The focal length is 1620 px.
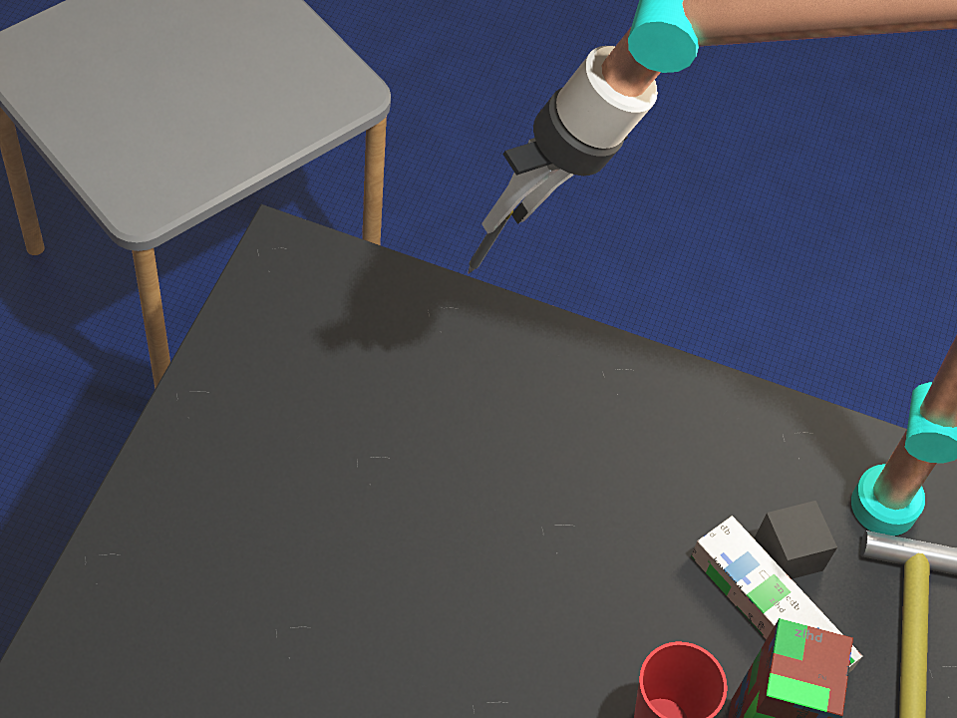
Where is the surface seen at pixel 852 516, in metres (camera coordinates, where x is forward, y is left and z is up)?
(1.689, -0.389, -0.163)

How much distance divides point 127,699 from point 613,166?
60.09 inches

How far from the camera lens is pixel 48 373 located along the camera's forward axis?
2.47m

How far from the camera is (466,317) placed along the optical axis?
178.4cm

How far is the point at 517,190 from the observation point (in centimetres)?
140.4

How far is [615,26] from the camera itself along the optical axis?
9.714ft

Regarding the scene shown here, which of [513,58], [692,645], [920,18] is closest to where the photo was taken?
[920,18]

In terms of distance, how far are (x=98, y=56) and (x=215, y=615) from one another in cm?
96.0

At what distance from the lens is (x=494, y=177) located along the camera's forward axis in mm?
2749

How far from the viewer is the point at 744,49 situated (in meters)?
2.96

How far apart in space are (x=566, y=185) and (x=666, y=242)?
0.20 meters

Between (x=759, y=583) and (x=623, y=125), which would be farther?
(x=759, y=583)

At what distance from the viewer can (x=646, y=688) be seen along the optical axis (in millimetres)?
1524

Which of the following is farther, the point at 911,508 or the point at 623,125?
the point at 911,508

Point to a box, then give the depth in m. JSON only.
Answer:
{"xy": [796, 675], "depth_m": 1.376}

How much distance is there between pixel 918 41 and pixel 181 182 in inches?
60.50

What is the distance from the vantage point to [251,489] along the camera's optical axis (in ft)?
5.41

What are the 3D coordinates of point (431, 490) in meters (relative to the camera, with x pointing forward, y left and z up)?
(1.666, 0.049, -0.134)
